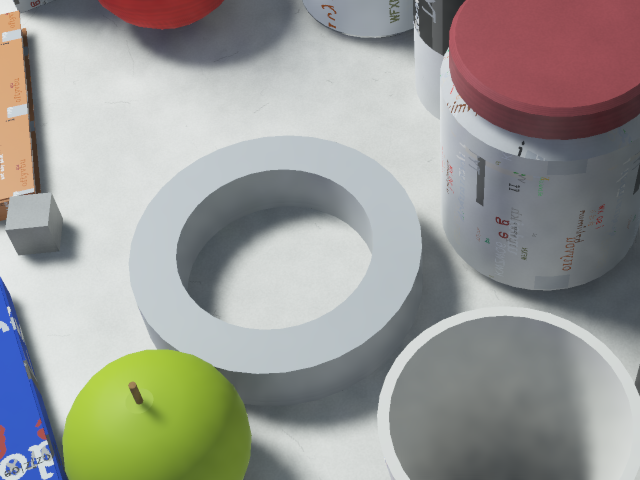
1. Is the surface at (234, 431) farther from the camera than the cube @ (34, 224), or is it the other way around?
cube @ (34, 224)
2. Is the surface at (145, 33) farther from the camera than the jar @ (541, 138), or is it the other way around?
surface at (145, 33)
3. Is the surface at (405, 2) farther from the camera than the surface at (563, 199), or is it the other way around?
surface at (405, 2)
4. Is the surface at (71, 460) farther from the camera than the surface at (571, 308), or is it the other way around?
surface at (571, 308)
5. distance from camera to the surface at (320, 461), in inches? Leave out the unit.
15.7
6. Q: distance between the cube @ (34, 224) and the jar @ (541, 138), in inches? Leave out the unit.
8.3
